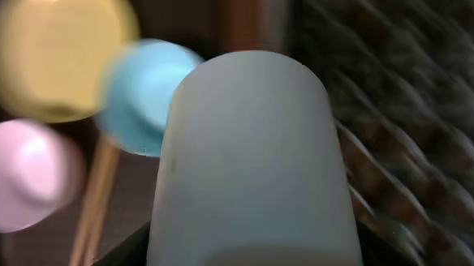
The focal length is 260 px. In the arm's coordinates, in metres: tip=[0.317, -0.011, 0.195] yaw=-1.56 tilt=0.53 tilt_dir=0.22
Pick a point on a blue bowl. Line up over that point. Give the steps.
Blue bowl: at (149, 72)
Spot straight below the gripper: (246, 241)
Gap right in the image ≈ -0.133 m
Gap up in the image ≈ 0.131 m
Image right, in the arm's axes = (cos(yaw), sin(yaw)) = (cos(-1.56), sin(-1.56)) = (0.011, -1.000)
Image up, in the arm's axes = (-sin(yaw), cos(yaw)) = (1.000, 0.011)
Move = gap right * image right + gap up * image up = -0.133 * (0.011, -1.000) + 0.131 * (1.000, 0.011) = (0.130, 0.134) m
Target = tip + move = (0.317, -0.011) + (0.130, 0.134) = (0.447, 0.123) m
Length of the move = sqrt(0.130^2 + 0.134^2) = 0.187 m
Lined up already (within 0.02 m)? 0.187 >= 0.02, so no
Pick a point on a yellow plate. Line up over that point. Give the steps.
Yellow plate: at (59, 39)
Spot straight below the gripper: (246, 241)
Gap right in the image ≈ -0.268 m
Gap up in the image ≈ 0.189 m
Image right, in the arm's axes = (cos(yaw), sin(yaw)) = (cos(-1.56), sin(-1.56)) = (0.011, -1.000)
Image up, in the arm's axes = (-sin(yaw), cos(yaw)) = (1.000, 0.011)
Move = gap right * image right + gap up * image up = -0.268 * (0.011, -1.000) + 0.189 * (1.000, 0.011) = (0.186, 0.270) m
Target = tip + move = (0.317, -0.011) + (0.186, 0.270) = (0.503, 0.259) m
Length of the move = sqrt(0.186^2 + 0.270^2) = 0.328 m
Lined up already (within 0.02 m)? 0.328 >= 0.02, so no
